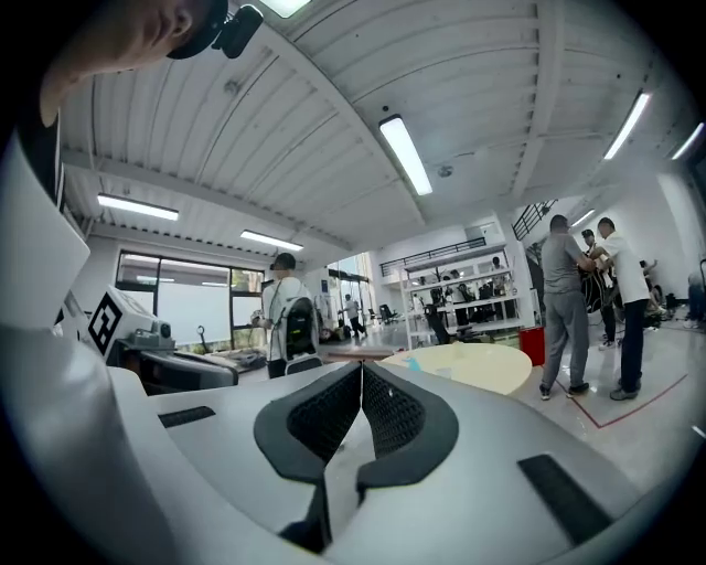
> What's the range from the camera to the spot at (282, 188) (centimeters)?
195
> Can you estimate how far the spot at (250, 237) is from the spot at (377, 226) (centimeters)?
244
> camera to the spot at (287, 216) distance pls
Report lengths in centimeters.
262
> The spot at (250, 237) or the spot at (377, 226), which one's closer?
spot at (250, 237)
